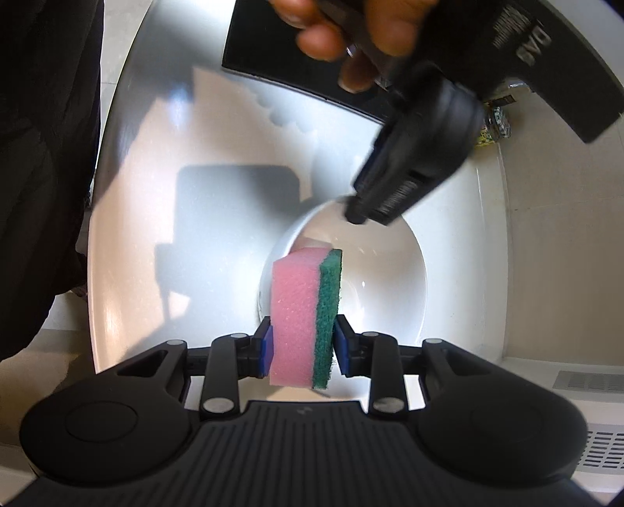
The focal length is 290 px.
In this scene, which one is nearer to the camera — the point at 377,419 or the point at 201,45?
the point at 377,419

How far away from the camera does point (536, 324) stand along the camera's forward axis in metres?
0.382

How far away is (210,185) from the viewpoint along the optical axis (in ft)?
0.755

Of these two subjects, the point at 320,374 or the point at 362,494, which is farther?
the point at 320,374

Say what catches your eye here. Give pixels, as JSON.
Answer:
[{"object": "vent grille", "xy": [585, 382]}]

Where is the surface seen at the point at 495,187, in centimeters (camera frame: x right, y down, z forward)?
(34.8, -13.8, 45.7)

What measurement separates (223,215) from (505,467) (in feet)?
0.795

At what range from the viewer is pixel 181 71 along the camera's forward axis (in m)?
0.213

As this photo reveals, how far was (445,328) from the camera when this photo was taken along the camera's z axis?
42.0 cm

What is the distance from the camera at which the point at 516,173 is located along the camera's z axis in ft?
1.369

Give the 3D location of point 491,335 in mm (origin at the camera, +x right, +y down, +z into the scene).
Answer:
(332, 139, 446)

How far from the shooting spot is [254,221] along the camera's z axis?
249 millimetres

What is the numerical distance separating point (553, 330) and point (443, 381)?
482mm

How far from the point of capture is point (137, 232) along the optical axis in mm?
199

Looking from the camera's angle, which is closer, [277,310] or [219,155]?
[277,310]

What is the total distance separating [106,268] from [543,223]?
597mm

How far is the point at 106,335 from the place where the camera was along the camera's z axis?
181mm

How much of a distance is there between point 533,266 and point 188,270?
517mm
